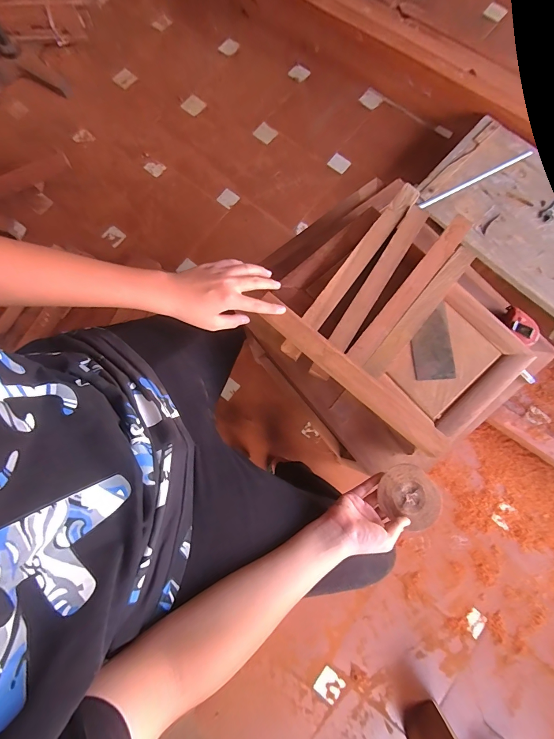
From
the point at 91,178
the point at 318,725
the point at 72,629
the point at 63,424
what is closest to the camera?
the point at 72,629

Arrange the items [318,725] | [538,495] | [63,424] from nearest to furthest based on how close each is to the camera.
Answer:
[63,424] < [318,725] < [538,495]

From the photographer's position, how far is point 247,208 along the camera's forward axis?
126.0 centimetres

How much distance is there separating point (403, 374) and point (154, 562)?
0.425m

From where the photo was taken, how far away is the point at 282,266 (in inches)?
25.30

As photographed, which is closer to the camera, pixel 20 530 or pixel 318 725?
pixel 20 530

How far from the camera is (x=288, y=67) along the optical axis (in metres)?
1.405

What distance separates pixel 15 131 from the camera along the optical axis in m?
1.267

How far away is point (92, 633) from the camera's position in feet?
0.736

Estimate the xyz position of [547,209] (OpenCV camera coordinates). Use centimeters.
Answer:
(88.2, -52.3, 110.4)

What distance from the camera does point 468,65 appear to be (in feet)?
4.025

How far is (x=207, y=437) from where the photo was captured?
0.451 metres

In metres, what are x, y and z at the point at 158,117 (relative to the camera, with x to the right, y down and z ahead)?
(-0.474, -1.009, 1.355)

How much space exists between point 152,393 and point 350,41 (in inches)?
63.19

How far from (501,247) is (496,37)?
113.9 cm

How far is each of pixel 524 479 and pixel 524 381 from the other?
63.3 centimetres

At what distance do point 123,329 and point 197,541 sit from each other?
1.030 feet

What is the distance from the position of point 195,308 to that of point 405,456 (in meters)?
0.415

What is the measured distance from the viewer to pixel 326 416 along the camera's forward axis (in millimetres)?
599

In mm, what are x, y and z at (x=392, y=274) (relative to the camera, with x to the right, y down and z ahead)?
(189, -156, 555)

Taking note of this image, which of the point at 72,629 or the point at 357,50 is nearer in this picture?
the point at 72,629

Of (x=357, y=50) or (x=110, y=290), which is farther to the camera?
(x=357, y=50)

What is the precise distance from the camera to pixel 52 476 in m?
0.265
